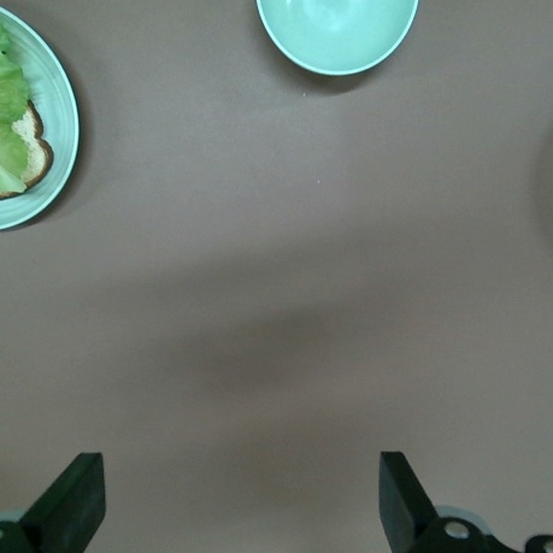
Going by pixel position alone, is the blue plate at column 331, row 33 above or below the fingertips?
above
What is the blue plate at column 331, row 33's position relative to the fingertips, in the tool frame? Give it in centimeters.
right by 6 / up by 27 / forward by 28
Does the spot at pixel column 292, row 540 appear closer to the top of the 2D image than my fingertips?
no
